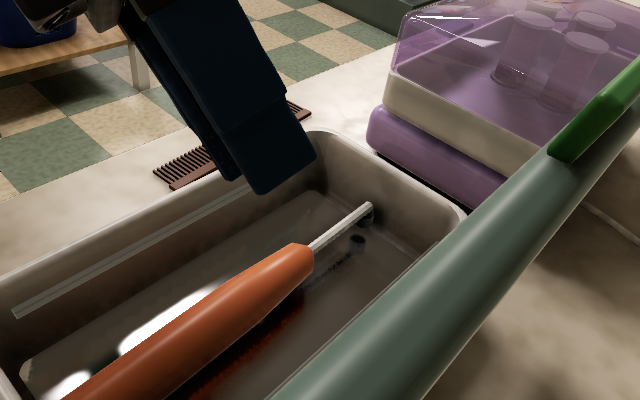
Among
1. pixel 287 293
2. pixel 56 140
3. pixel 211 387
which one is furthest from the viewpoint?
pixel 56 140

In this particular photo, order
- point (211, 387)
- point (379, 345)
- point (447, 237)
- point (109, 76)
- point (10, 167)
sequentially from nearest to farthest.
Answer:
1. point (379, 345)
2. point (447, 237)
3. point (211, 387)
4. point (10, 167)
5. point (109, 76)

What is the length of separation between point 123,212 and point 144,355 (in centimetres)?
15.5

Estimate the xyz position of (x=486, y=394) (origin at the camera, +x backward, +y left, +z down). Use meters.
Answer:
(-0.288, -0.097, 0.114)

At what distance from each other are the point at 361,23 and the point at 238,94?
288.3 centimetres

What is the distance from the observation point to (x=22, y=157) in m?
1.624

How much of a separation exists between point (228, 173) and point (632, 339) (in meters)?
0.294

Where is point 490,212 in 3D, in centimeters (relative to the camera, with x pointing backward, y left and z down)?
(-8.9, -3.1, 0.2)

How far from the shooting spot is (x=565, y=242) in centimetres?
39.7

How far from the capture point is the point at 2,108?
5.925 feet

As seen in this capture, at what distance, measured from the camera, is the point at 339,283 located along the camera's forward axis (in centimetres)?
31.4

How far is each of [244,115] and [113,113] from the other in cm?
188.7

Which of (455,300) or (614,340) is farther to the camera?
(614,340)

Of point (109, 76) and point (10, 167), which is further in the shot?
point (109, 76)

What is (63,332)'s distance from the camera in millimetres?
263

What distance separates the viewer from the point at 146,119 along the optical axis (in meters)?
1.876

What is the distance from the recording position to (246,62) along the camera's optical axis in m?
0.173

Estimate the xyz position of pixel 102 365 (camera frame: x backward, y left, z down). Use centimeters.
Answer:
(-25.3, 11.2, 8.5)

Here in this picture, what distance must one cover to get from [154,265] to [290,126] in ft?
0.512

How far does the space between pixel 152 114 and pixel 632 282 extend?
181.3 cm

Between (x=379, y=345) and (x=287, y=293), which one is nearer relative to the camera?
(x=379, y=345)

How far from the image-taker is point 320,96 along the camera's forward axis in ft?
1.697

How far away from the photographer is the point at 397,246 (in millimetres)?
346
